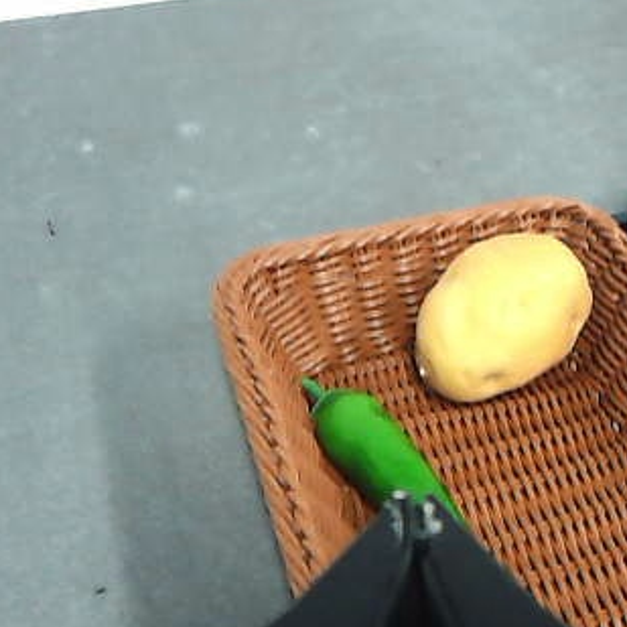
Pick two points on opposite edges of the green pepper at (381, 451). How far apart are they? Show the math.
True size ≈ 2.9 cm
Edge pixels: (350, 479), (404, 431)
Size in the image = √((404 - 350)² + (479 - 431)²) = 72 px
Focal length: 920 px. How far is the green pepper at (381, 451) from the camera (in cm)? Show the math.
Distance = focal length · true size / size in the image = 920 · 2.9 / 72 = 37.1 cm
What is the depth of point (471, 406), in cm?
41.8
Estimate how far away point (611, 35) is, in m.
0.712
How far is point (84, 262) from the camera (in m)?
0.507
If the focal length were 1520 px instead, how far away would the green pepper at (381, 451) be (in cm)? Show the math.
Distance = focal length · true size / size in the image = 1520 · 2.9 / 72 = 61.2 cm
